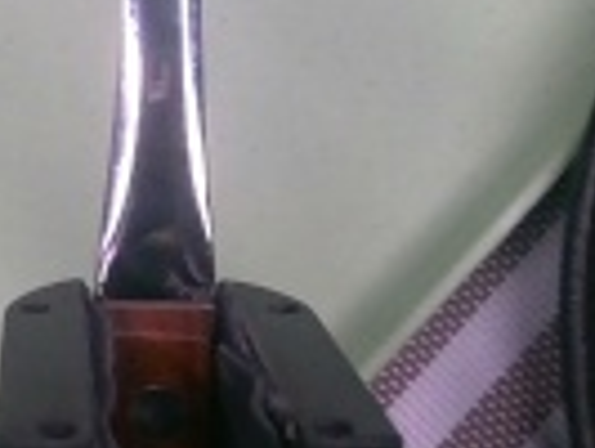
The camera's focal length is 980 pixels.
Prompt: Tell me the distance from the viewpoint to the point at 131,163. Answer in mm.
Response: Around 88 millimetres.

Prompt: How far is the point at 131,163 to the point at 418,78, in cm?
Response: Around 10.8 centimetres.

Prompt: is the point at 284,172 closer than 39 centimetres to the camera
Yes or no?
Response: Yes.

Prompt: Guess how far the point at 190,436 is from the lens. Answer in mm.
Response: Around 85 millimetres.

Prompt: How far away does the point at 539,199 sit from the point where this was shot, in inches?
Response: Around 7.6 inches.

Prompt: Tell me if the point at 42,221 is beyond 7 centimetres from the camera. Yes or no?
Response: Yes.

